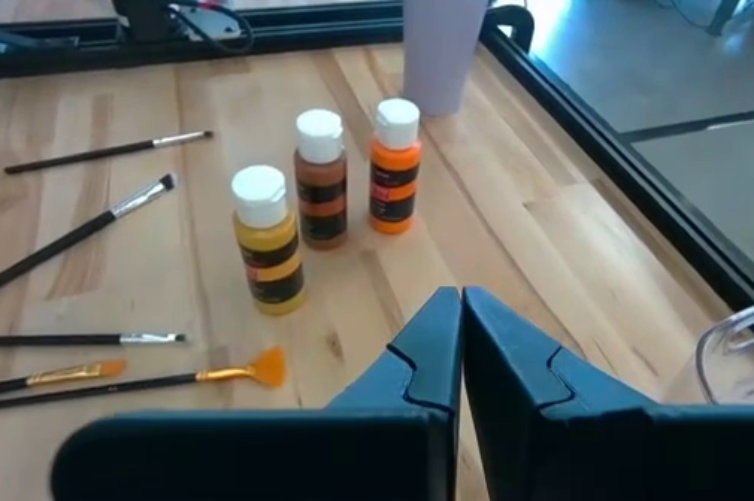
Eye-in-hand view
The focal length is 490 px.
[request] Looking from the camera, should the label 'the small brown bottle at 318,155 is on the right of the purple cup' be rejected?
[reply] yes
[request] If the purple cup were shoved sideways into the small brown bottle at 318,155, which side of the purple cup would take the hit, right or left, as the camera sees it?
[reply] left
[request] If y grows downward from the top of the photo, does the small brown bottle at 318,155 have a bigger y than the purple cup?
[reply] yes
